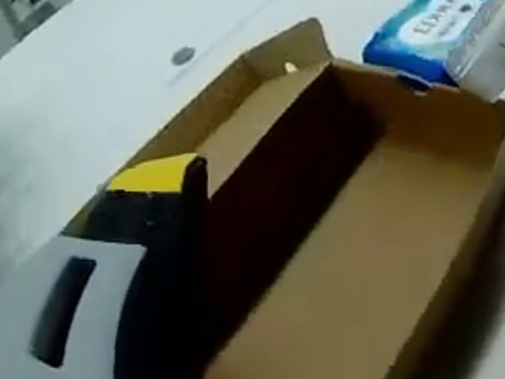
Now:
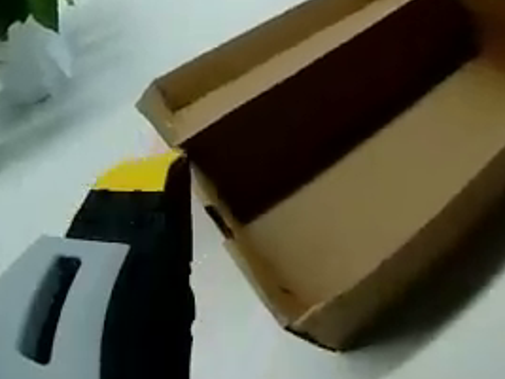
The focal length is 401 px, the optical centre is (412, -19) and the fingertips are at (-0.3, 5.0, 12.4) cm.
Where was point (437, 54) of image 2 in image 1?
[341, 144]
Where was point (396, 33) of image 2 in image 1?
[289, 132]
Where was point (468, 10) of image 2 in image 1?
[359, 95]
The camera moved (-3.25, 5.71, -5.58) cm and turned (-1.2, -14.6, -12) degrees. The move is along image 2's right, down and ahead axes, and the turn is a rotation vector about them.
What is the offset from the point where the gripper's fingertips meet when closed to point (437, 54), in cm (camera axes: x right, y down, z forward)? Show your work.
Match in image 1: (341, 144)
Lens distortion: too large to triangulate
Estimated depth ≈ 38.6 cm
Right of the camera = (x - centre x) * depth / focal length = (437 - 412) * 38.6 / 401 = 2.4 cm
Down from the camera = (y - centre y) * depth / focal length = (54 - (-19)) * 38.6 / 401 = 7.0 cm
From the fingertips = (right, down, depth) - fingertips = (2.4, 7.0, 38.6) - (-0.3, 5.0, 12.4) = (2.7, 2.0, 26.2) cm
Between the fingers? no
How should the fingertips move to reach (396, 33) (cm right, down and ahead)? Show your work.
Match in image 1: (289, 132)
Lens distortion: too large to triangulate
Estimated depth ≈ 34.3 cm
Right of the camera = (x - centre x) * depth / focal length = (396 - 412) * 34.3 / 401 = -1.4 cm
Down from the camera = (y - centre y) * depth / focal length = (33 - (-19)) * 34.3 / 401 = 4.4 cm
From the fingertips = (right, down, depth) - fingertips = (-1.4, 4.4, 34.3) - (-0.3, 5.0, 12.4) = (-1.1, -0.6, 21.9) cm
Between the fingers? no
